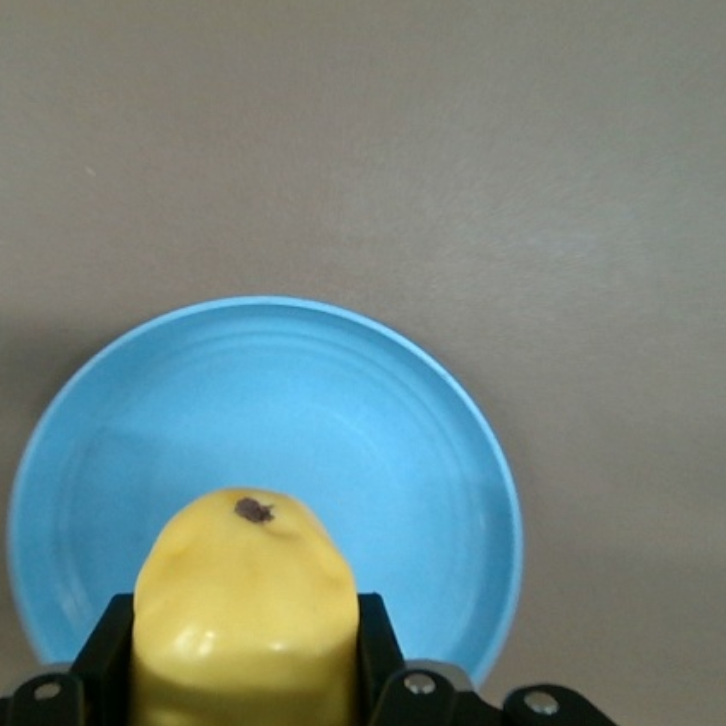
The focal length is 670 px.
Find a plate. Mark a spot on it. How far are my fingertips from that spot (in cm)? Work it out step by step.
Where the fingertips would meet: pixel (248, 627), depth ≈ 16.4 cm
Plate: pixel (293, 396), depth ≈ 26.1 cm
Ahead = object depth - fingertip depth = 26.1 - 16.4 = 9.7 cm
Right of the fingertips ≈ 1.1 cm
Down from the fingertips ≈ -5.6 cm
Total distance = √(ahead² + right² + down²) = √(9.7² + 1.1² + (-5.6)²) = 11.3 cm
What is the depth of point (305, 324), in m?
0.25
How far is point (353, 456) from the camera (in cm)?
26.3
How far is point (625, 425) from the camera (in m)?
0.27
